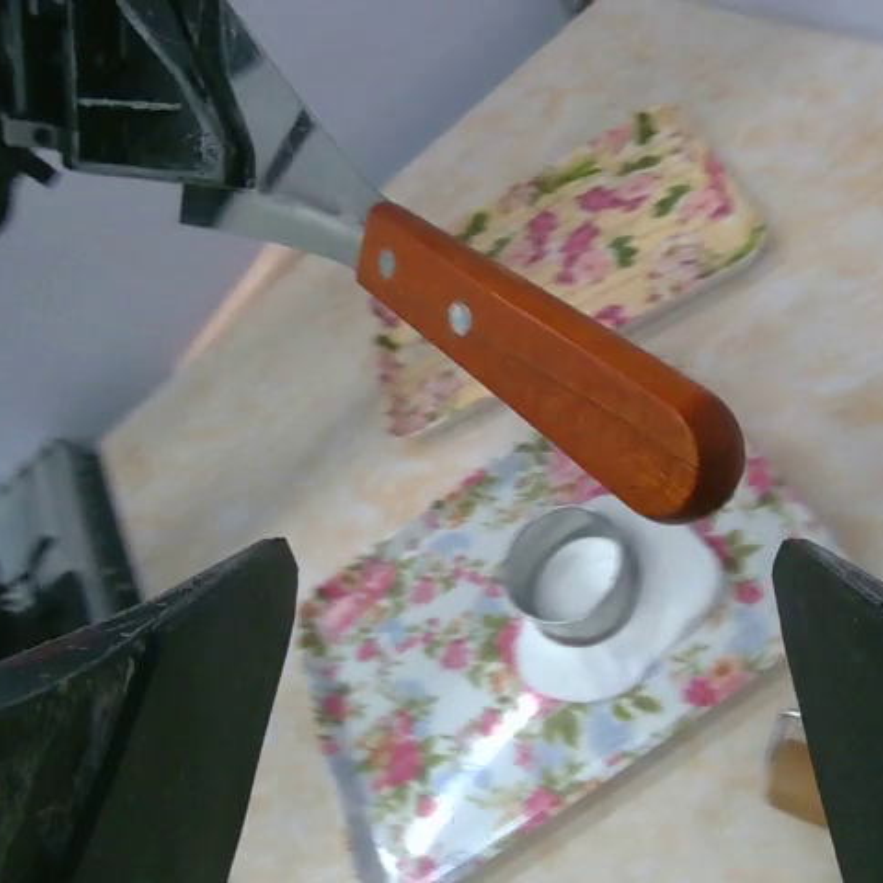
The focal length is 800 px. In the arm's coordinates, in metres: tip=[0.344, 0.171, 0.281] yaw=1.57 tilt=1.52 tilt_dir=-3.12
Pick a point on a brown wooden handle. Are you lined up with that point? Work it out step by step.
Brown wooden handle: at (630, 418)
Where the gripper would land if it went straight down: (777, 833)
Gap right in the image: about 0.023 m, ignoring height (the point only appears left of the landing spot because of the viewpoint)
Gap up in the image: about 0.019 m
Image right, in the arm's axes = (cos(yaw), sin(yaw)) = (cos(1.57), sin(1.57)) = (0.001, 1.000)
Image up, in the arm's axes = (-sin(yaw), cos(yaw)) = (-1.000, 0.001)
Move = gap right * image right + gap up * image up = 0.023 * (0.001, 1.000) + 0.019 * (-1.000, 0.001) = (-0.019, 0.023) m
New position = tip + move = (0.344, 0.171) + (-0.019, 0.023) = (0.325, 0.194) m
Distance to move = sqrt((-0.019)^2 + 0.023^2) = 0.030 m
Lined up (within 0.02 m)? 0.030 >= 0.02, so no
